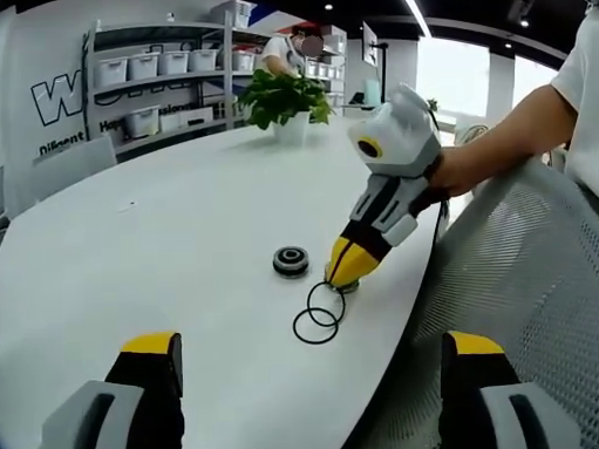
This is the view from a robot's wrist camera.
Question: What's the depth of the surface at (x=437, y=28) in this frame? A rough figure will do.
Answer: 3.5 metres

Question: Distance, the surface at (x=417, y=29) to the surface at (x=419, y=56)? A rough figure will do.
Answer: 0.7 metres

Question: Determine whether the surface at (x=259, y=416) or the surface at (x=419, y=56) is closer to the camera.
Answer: the surface at (x=259, y=416)

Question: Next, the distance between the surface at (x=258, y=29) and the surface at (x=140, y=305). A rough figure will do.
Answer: 4.2 metres

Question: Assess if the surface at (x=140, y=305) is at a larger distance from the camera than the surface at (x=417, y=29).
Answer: no

